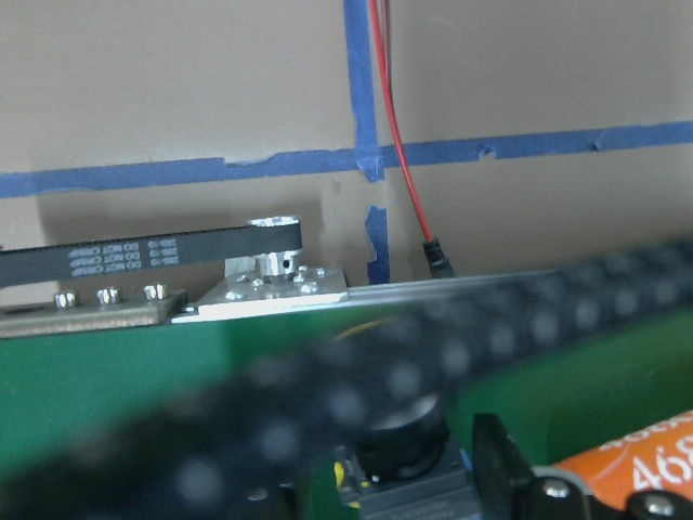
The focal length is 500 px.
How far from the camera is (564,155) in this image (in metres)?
0.227

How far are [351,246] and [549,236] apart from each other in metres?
0.092

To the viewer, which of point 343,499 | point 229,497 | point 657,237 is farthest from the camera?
point 657,237

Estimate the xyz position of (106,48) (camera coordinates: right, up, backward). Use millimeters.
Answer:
(-101, 89, -208)

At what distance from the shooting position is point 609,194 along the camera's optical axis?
0.231 metres

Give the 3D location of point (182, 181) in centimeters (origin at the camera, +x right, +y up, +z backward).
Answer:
(-7.3, 3.5, -21.8)

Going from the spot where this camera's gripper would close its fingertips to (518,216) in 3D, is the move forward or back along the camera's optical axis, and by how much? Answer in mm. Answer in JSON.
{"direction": "forward", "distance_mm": 69}

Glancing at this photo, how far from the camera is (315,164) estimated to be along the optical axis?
8.69 inches

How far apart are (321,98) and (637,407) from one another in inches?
6.68

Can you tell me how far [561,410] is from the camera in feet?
0.552

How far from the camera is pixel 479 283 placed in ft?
0.549

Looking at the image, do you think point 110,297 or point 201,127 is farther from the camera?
point 201,127

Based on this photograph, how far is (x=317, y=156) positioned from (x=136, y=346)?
0.362 feet

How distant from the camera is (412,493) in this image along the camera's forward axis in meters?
0.125

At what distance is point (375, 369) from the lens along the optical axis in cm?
13.4

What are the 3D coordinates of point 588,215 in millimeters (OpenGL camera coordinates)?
(110, 22, -232)

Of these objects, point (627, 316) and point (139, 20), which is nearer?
point (627, 316)

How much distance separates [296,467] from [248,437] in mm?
20

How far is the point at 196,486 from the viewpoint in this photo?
0.107 meters

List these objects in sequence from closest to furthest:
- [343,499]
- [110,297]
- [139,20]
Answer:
[343,499] → [110,297] → [139,20]

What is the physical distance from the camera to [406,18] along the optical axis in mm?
214

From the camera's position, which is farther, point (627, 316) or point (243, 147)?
point (243, 147)

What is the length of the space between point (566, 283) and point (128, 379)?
5.50 inches

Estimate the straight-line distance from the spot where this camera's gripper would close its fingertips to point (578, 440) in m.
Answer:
0.066

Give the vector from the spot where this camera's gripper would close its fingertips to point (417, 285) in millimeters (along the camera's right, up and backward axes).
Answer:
(11, 49, -11)

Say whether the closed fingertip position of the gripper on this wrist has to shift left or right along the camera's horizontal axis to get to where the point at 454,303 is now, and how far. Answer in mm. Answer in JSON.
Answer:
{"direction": "right", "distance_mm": 20}
